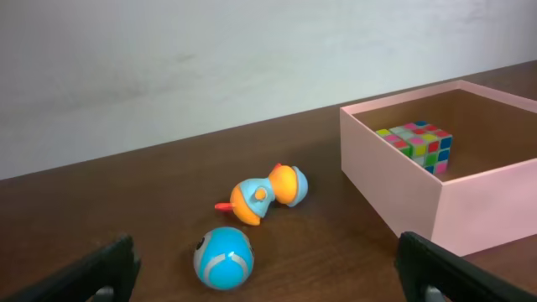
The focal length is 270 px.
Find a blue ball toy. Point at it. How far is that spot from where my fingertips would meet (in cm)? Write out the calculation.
Where the fingertips would meet: pixel (266, 248), depth: about 9.5 cm
Blue ball toy: pixel (224, 252), depth: about 25.0 cm
Ahead = object depth - fingertip depth = 25.0 - 9.5 = 15.5 cm
Right of the fingertips: about -4.0 cm
Down from the fingertips: about 5.9 cm
Total distance = sqrt(ahead^2 + right^2 + down^2) = sqrt(15.5^2 + (-4.0)^2 + 5.9^2) = 17.1 cm
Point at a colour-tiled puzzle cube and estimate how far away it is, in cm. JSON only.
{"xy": [422, 141], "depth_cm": 34.8}
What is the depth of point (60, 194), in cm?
49.4
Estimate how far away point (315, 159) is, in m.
0.459
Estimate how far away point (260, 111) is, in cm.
62.6
